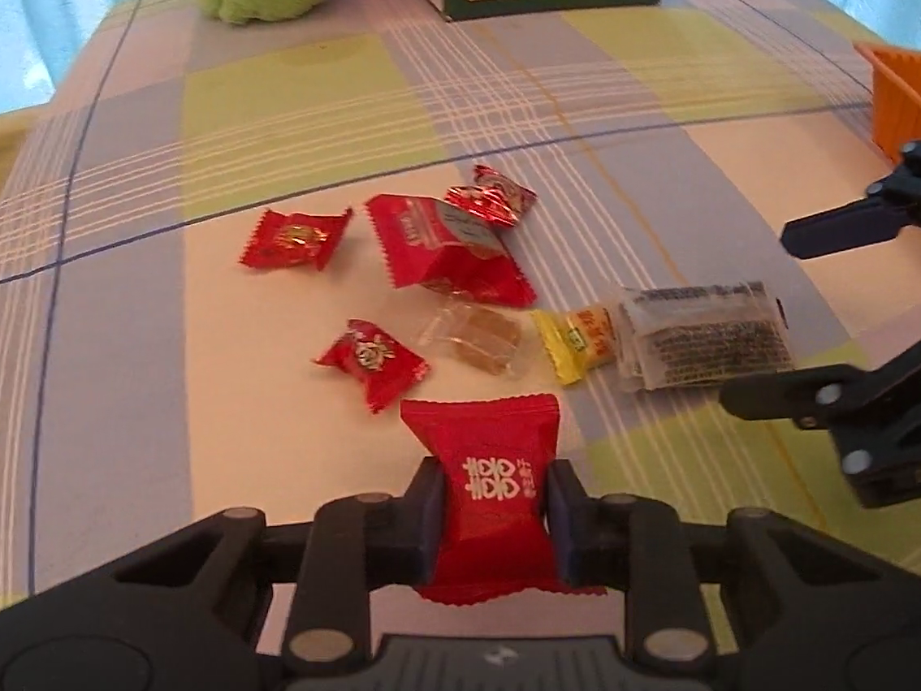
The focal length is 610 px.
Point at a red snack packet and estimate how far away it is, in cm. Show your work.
Location: (436, 245)
Endpoints: (444, 291), (458, 209)
Apparent size = √((458 - 444)² + (291 - 209)²) = 83 px
Real size ≈ 3.4 cm
Distance from the camera = focal length × real size / apparent size = 610 × 3.4 / 83 = 25.0 cm
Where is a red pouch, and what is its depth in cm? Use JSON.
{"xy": [283, 238], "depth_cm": 25.9}
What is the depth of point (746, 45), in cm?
44.9
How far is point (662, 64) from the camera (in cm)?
40.6
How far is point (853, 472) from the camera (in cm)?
13.8
